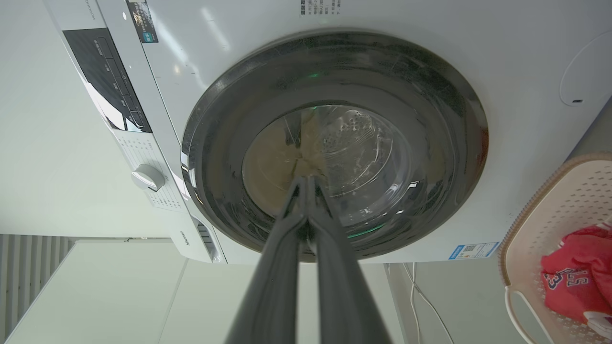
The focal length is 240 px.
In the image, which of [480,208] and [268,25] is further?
[480,208]

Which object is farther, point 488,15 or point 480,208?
point 480,208

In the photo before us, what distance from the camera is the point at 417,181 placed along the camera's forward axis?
0.40 metres

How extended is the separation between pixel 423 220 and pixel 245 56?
1.354 feet

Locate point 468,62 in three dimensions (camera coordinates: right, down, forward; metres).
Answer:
(0.218, -0.143, 0.306)

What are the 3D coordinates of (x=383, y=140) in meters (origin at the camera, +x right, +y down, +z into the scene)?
(0.134, -0.050, 0.401)

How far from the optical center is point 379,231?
0.49 m

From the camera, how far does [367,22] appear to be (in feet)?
0.90

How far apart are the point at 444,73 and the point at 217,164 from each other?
0.34 meters

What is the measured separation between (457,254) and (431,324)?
1.920ft

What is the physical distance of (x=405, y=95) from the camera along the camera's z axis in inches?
11.57

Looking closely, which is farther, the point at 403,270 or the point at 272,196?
the point at 403,270

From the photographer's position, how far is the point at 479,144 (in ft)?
1.12

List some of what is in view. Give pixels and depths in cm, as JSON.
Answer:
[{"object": "basket", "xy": [554, 224], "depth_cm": 37.4}]

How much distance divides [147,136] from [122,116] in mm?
52

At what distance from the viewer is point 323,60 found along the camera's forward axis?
0.874 ft

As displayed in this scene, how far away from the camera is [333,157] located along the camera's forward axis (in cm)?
46.1

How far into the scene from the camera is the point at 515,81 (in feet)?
1.06
